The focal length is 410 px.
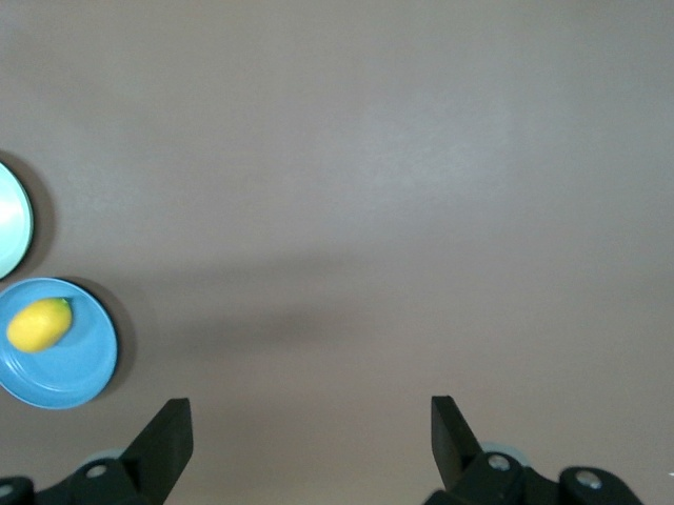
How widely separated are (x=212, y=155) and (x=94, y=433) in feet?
1.549

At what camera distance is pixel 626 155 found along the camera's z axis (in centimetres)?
54.2

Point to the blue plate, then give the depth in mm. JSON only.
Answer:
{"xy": [79, 372], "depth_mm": 611}

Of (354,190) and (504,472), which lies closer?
(504,472)

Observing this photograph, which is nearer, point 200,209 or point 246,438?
point 200,209

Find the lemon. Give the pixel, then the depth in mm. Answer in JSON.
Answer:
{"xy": [39, 323], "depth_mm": 564}

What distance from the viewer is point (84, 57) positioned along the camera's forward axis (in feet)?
1.833

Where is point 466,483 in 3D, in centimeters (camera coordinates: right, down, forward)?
(3.0, 5.5, 9.7)

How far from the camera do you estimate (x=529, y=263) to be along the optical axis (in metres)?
0.567

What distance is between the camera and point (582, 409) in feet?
1.936

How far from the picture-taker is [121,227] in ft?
1.926

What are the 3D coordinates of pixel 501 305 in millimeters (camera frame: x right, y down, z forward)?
(230, 73, 576)

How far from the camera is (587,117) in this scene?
539 millimetres

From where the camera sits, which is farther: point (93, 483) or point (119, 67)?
point (119, 67)

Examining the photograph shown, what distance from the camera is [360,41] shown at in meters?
0.540

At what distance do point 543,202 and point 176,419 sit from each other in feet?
1.811

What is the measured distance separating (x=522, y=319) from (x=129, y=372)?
1.932 feet

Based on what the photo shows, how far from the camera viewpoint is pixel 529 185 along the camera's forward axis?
1.816 ft

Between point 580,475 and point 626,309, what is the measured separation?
58.5 cm
